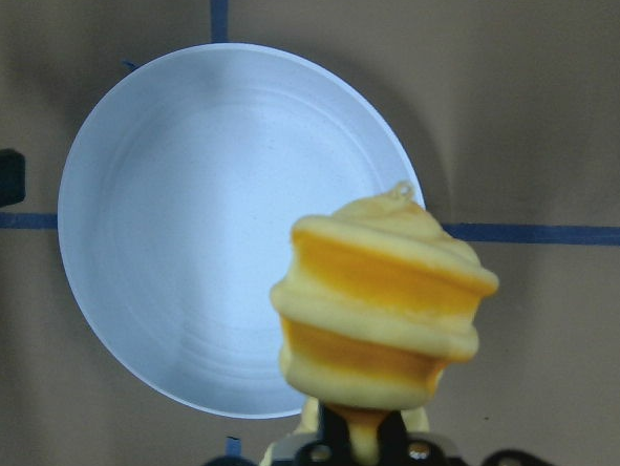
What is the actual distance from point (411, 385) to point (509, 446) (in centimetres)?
20.6

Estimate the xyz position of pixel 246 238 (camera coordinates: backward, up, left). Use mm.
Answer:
(-279, -3, 36)

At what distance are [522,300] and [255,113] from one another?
0.579 ft

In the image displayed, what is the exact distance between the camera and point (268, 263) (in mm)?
280

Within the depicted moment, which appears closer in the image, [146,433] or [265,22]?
[265,22]

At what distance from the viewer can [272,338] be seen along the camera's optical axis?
0.938ft

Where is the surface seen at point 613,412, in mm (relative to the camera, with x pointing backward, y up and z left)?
(-265, -100, -168)

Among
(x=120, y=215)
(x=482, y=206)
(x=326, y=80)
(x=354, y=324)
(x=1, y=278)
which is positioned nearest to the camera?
(x=354, y=324)

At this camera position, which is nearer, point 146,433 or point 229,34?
point 229,34

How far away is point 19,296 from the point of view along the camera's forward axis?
31.6 cm

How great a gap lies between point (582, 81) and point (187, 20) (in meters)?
0.206

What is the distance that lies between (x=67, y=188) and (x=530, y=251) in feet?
0.819

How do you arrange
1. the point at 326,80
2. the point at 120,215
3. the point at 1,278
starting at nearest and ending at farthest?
the point at 326,80, the point at 120,215, the point at 1,278

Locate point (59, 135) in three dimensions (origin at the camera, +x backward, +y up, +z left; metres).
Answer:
(-0.290, 0.057, 0.147)

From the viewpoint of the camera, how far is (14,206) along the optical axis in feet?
0.996

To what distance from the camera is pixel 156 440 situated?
0.319 meters

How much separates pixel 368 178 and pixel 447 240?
0.136 m

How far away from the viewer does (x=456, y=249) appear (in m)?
0.123

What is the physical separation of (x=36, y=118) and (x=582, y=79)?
30.0 centimetres

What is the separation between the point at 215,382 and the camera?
0.284 metres

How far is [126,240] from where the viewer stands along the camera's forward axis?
288 mm

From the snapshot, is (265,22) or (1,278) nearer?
(265,22)

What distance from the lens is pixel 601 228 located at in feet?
0.815
